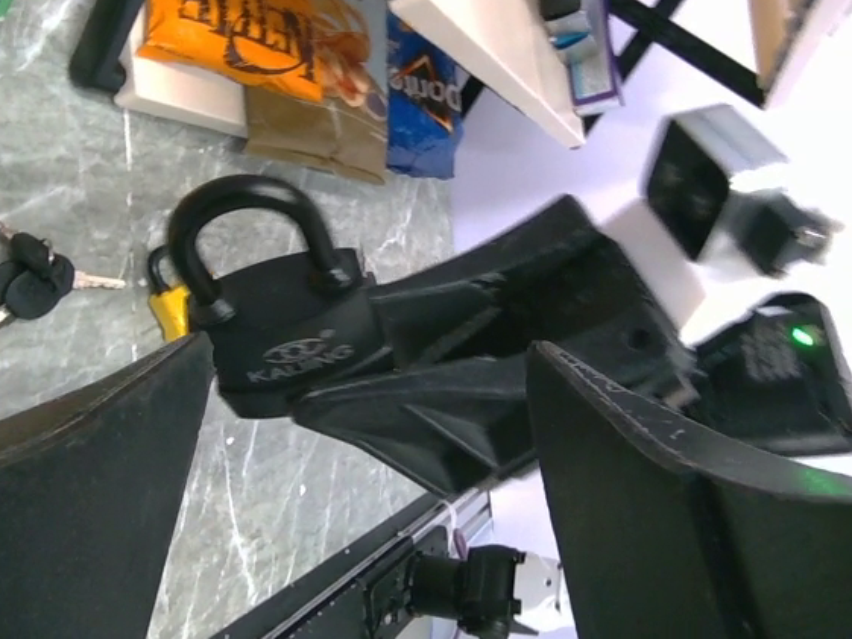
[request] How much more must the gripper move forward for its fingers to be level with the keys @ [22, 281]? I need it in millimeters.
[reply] The fingertips would draw even with the keys @ [22, 281] after a forward move of 115 millimetres.
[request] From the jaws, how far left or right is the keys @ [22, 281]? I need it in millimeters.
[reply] The left/right gap between the gripper fingers and the keys @ [22, 281] measures 193 millimetres left.
